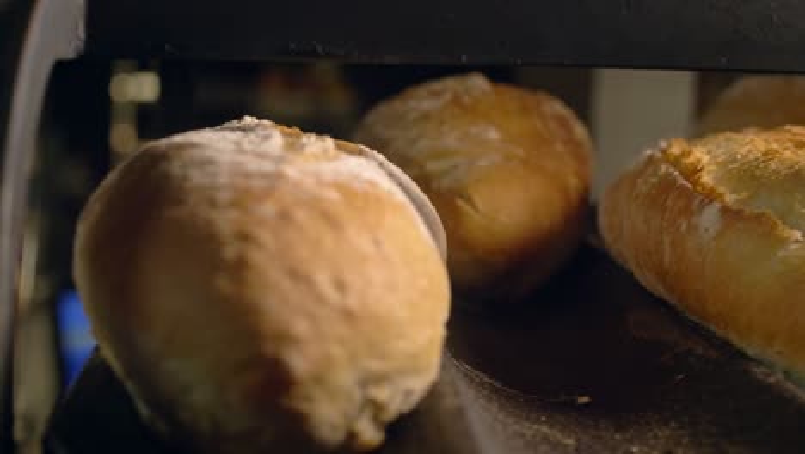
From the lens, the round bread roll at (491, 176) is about 63.5 cm away.
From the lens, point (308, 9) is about 49.8 cm away.
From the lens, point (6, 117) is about 43.1 cm away.
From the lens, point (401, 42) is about 50.4 cm away.
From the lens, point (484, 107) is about 66.4 cm away.
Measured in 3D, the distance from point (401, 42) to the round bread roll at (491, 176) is 14.3 cm.
